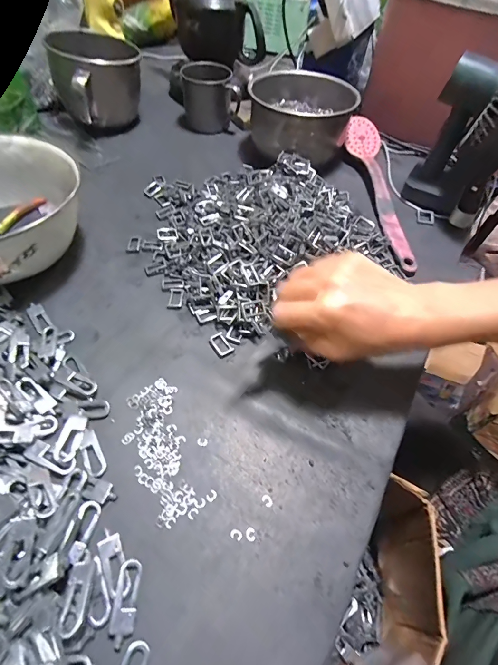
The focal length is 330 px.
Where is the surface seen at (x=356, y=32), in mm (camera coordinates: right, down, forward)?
(184, -516, 569)

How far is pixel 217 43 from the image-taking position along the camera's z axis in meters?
0.57

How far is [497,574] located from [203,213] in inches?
19.21

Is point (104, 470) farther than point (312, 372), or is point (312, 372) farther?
point (312, 372)

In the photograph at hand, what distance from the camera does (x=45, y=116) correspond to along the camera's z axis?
0.57 m

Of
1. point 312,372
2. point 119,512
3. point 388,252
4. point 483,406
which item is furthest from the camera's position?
point 483,406

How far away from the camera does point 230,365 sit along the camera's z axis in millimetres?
327

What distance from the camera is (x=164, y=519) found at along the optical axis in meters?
0.25

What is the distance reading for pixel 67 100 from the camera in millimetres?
527

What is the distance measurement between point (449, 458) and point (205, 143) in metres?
0.60

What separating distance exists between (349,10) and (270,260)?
19.63 inches

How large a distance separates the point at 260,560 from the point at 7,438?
0.695 feet

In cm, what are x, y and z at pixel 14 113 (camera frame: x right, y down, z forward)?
(-36.2, -33.7, 51.1)

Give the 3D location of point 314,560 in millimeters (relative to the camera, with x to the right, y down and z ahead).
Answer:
(48, 166, 241)

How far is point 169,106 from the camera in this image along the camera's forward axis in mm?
638

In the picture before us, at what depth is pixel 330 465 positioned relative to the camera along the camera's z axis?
0.28 meters

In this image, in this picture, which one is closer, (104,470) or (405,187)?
(104,470)

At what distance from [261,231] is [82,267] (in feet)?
0.70

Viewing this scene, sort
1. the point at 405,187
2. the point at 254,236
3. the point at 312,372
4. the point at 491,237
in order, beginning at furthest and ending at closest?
the point at 491,237 > the point at 405,187 > the point at 254,236 > the point at 312,372

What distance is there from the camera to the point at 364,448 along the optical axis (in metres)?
0.29

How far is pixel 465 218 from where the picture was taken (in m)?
0.45

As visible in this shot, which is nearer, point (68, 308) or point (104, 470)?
point (104, 470)

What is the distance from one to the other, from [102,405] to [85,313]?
0.380 feet
